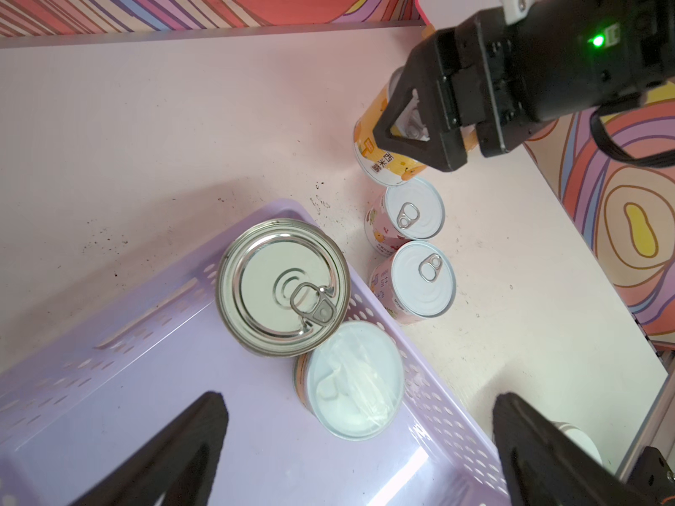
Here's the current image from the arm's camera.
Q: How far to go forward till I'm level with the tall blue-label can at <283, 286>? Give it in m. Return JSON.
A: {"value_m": 0.092}
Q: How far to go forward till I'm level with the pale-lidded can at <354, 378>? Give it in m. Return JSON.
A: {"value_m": 0.079}
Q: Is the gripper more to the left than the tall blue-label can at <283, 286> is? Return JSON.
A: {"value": false}
